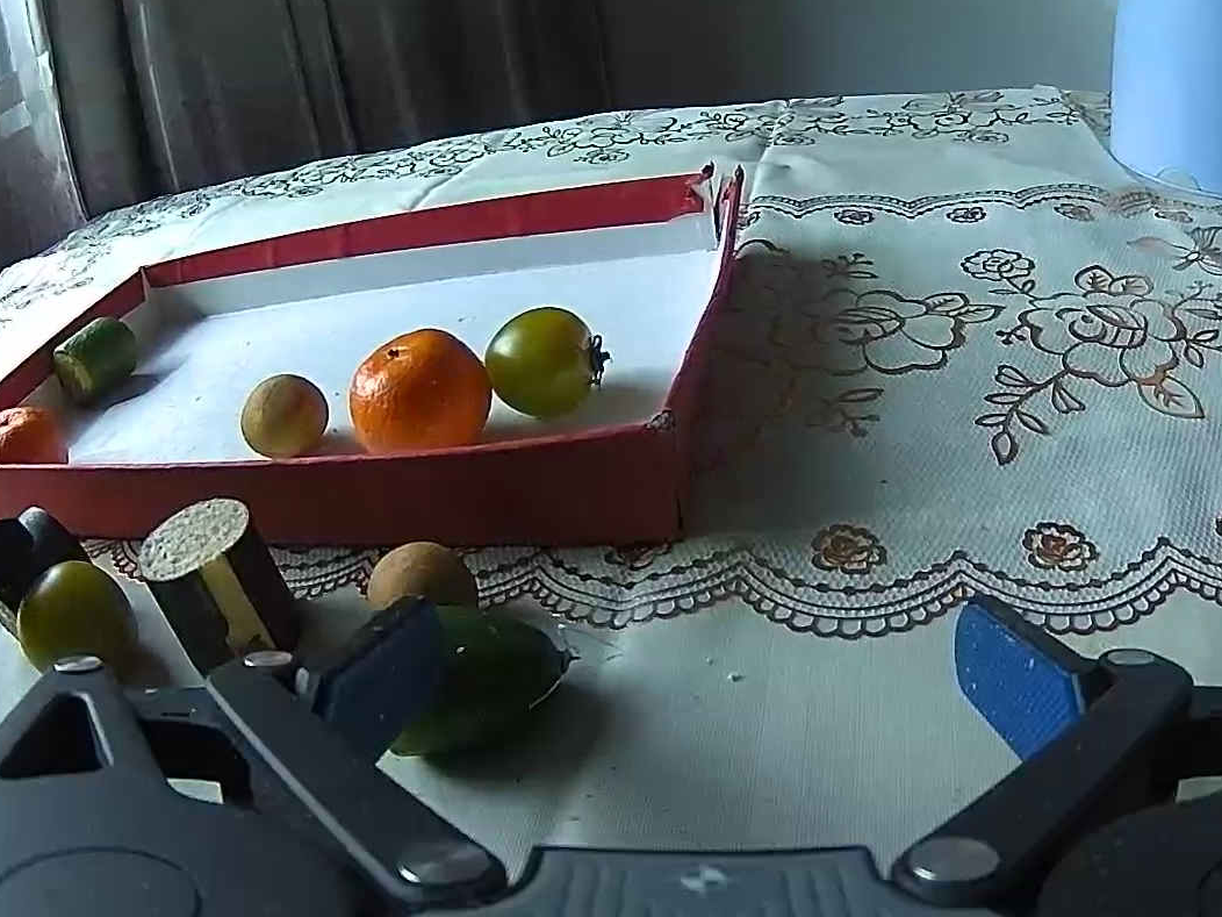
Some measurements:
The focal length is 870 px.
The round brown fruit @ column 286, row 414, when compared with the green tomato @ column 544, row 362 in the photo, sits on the left.
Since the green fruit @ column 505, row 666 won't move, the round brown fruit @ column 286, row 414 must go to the right in the image to meet it.
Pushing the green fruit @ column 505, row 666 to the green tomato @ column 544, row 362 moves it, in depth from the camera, farther
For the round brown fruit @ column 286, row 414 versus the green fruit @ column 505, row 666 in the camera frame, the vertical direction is up.
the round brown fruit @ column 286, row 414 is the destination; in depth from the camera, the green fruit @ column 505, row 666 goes farther
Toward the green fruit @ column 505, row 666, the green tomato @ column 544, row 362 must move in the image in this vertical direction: down.
